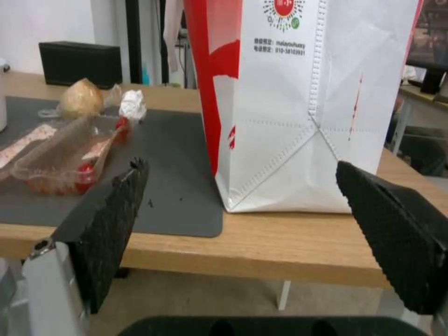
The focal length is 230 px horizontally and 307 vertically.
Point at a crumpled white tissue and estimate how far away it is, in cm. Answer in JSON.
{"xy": [133, 104], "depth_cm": 53.3}
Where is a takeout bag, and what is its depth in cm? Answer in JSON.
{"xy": [299, 103], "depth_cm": 26.9}
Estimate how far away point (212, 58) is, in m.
0.29
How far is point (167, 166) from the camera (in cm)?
39.1
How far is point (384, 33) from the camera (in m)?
0.25
